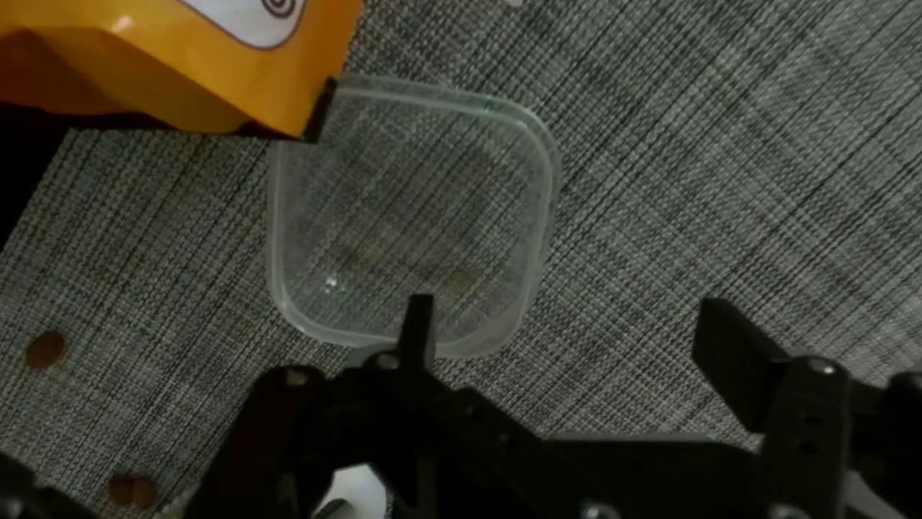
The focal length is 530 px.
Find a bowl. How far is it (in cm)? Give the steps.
Pixel: (411, 194)
Endpoints: (268, 199), (548, 235)
Size in pixels = √((548 − 268)² + (235 − 199)²) = 282 px
Actual size ≈ 10.5 cm
Distance = focal length × actual size / size in pixels = 530 × 10.5 / 282 = 19.7 cm
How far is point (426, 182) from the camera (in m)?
0.194
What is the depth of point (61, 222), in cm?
19.6
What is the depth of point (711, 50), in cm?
18.1
